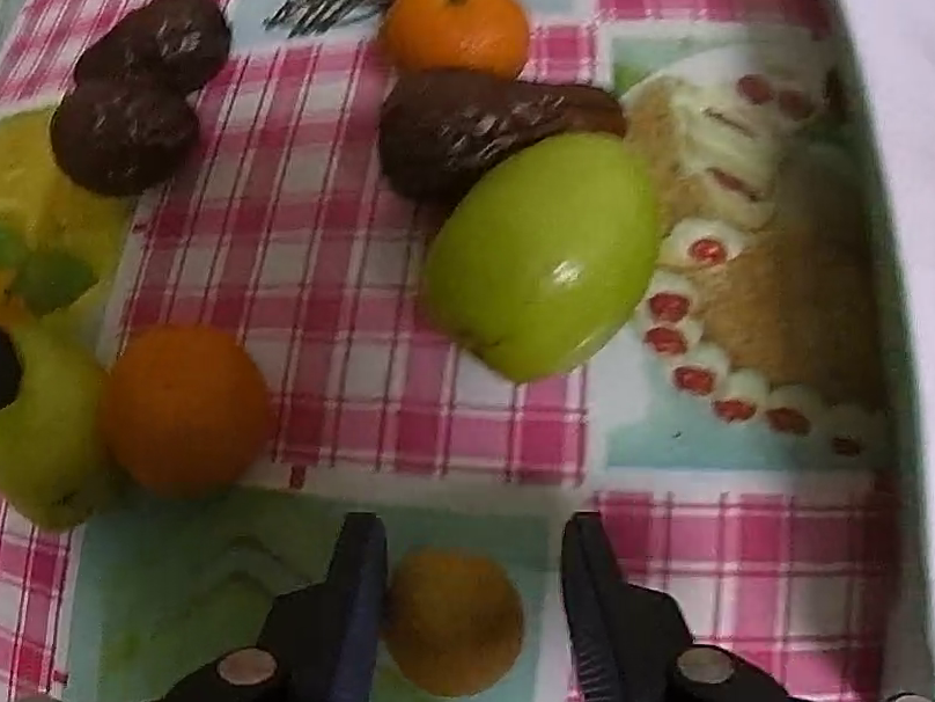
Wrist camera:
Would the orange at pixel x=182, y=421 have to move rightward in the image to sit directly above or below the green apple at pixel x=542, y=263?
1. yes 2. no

1

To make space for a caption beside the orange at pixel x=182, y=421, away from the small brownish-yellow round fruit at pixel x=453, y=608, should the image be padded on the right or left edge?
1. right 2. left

2

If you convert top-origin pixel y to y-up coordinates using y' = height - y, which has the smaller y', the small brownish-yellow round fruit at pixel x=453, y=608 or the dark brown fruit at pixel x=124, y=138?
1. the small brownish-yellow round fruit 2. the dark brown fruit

1

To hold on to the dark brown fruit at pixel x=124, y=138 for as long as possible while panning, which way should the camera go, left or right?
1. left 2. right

1

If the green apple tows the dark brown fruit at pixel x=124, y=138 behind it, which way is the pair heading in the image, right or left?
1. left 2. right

2

